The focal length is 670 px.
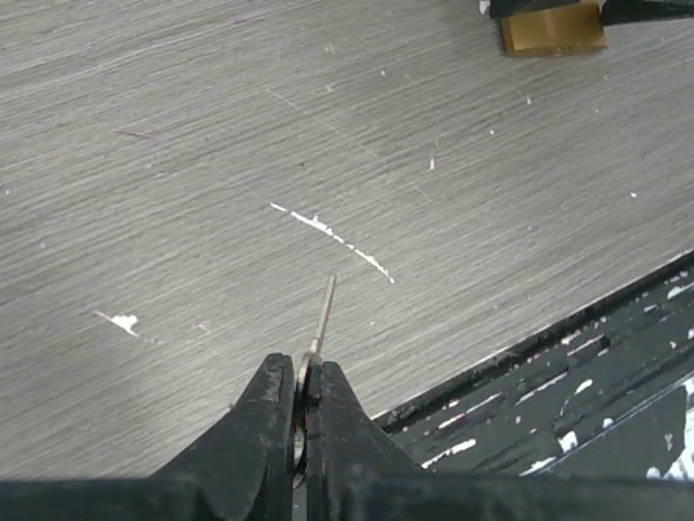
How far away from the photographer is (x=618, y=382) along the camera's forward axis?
41.2cm

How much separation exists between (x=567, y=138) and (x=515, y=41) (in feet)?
0.223

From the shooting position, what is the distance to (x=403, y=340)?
36.9 cm

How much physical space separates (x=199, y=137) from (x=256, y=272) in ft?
0.247

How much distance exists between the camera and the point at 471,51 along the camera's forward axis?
40.4cm

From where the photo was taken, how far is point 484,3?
41.1 cm

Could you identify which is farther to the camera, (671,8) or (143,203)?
(671,8)

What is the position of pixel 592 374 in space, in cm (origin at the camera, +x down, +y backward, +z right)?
(6.9, -40.7, 14.7)

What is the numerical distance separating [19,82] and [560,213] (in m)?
0.307

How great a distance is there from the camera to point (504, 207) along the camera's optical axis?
0.400 metres

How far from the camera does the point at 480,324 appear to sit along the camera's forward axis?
38.6cm

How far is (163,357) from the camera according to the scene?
1.067ft

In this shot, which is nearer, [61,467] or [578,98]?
[61,467]

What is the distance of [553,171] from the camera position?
414 millimetres

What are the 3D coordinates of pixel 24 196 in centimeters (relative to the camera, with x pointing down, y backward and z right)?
(-3.1, -31.2, -15.5)

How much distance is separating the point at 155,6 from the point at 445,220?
19.3cm

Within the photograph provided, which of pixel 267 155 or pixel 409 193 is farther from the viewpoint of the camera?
pixel 409 193
